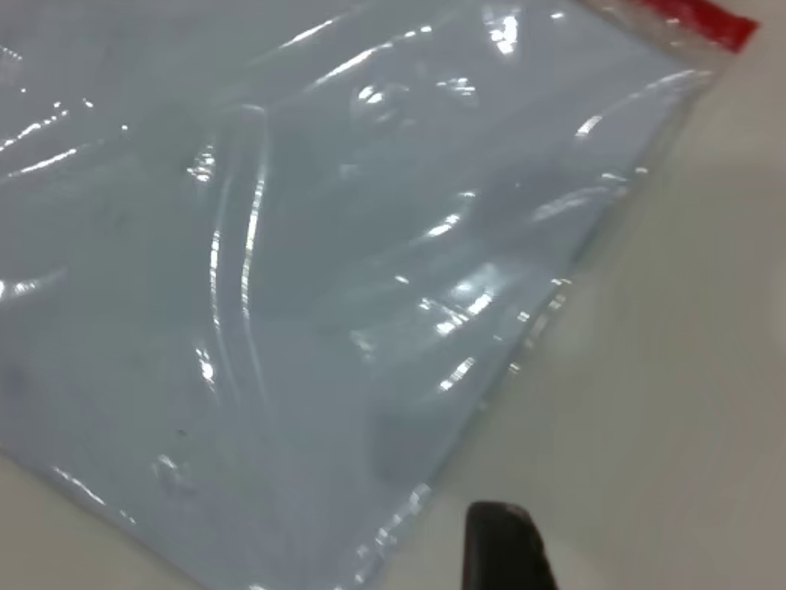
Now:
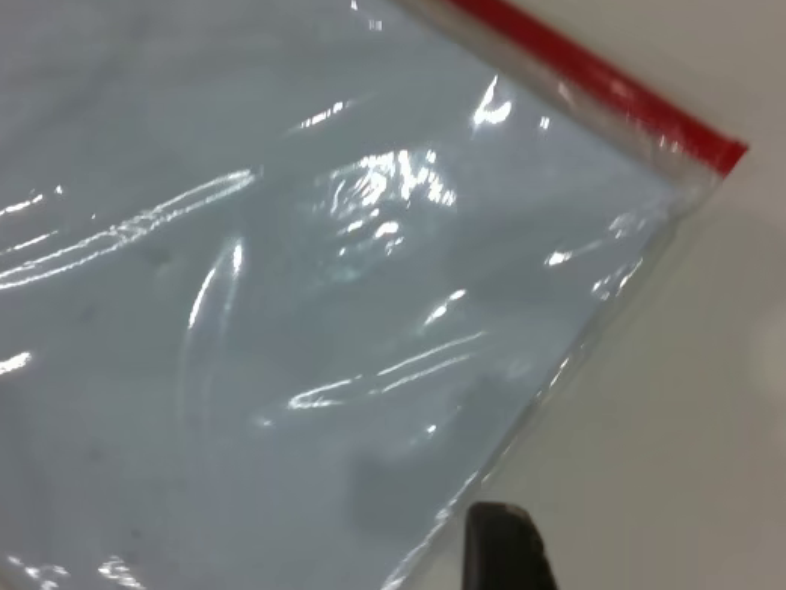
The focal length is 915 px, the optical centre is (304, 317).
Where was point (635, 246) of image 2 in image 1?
[648, 129]
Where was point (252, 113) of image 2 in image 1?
[266, 14]
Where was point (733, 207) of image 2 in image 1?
[744, 86]
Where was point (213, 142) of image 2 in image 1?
[228, 45]
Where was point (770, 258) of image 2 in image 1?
[780, 136]
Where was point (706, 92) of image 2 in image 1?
out of view
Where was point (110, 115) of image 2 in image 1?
[127, 22]
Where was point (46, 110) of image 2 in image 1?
[63, 21]
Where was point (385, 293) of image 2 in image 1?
[402, 187]
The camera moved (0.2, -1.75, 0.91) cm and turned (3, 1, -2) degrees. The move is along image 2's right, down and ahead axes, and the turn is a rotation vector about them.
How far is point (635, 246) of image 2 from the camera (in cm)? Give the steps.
In image 1: (648, 129)
Lens distortion: small
With the camera's turn undone = (648, 129) rotated by (-3, -1, 2) degrees = (632, 191)
Shift in y = 191 - 246 = -55 px
Pixels from centre = 191 - 317 = -126 px
Depth = (focal length × move down - pixels from centre × move ahead) / shift = (915 × (-1.75) - (-126) × 0.91) / (-55) = (-1601.25 - (-114.66)) / (-55) = -1486.59 / (-55) = 27.0 cm
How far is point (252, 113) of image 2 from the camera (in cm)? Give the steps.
In image 1: (266, 14)
Lens distortion: small
With the camera's turn undone = (266, 14) rotated by (-3, -1, 2) degrees = (260, 65)
Shift in y = 65 - 113 = -48 px
Pixels from centre = 65 - 317 = -252 px
Depth = (focal length × move down - pixels from centre × move ahead) / shift = (915 × (-1.75) - (-252) × 0.91) / (-48) = (-1601.25 - (-229.32)) / (-48) = -1371.93 / (-48) = 28.6 cm
